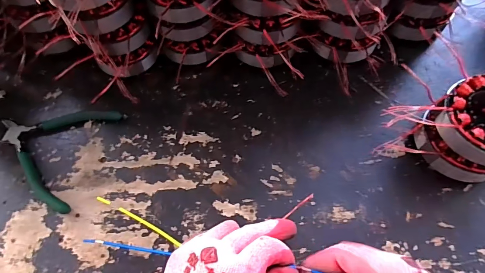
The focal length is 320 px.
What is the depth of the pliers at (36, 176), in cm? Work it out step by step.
Edge pixels: (2, 121), (121, 120)
True size across the line of sight ≈ 14.5 cm
Size in pixels = √((121 − 2)² + (121 − 120)²) = 119 px
Distance from the camera = focal length × true size ÷ size in pixels = 320 × 14.5 ÷ 119 = 39.0 cm
